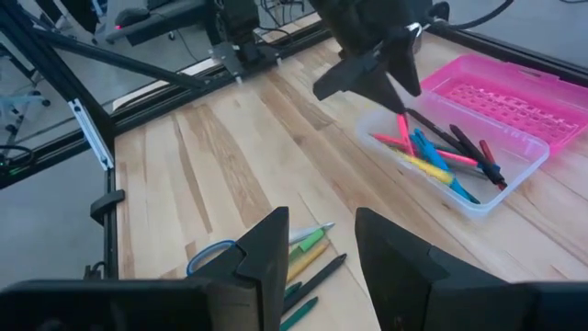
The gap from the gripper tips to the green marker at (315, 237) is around 28 centimeters.
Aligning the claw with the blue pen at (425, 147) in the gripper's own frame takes 17 centimeters to the right and 6 centimeters down.
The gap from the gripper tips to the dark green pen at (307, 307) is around 26 centimeters.
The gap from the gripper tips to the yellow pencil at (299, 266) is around 27 centimeters.
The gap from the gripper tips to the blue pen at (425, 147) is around 35 centimeters.
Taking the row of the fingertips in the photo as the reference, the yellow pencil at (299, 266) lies below it.
